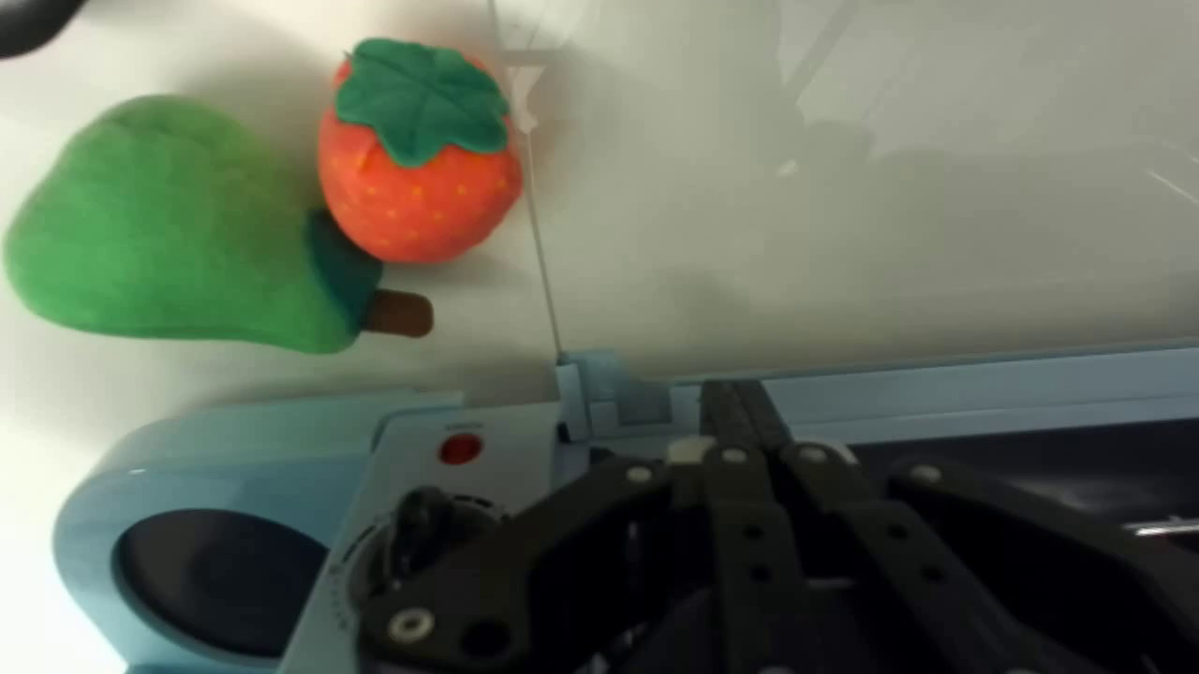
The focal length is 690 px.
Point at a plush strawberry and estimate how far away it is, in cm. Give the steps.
Position in the image: (421, 197)
Edges: (420, 44), (420, 263)
Size in the image = 263 - 44 = 219 px
Physical size ≈ 5.2 cm
Distance from the camera = focal length · physical size / size in the image = 690 · 5.2 / 219 = 16.4 cm
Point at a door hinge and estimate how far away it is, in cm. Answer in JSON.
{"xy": [585, 393], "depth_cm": 20.8}
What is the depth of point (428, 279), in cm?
22.6
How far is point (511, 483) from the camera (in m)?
0.184
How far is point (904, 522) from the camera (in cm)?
10.0
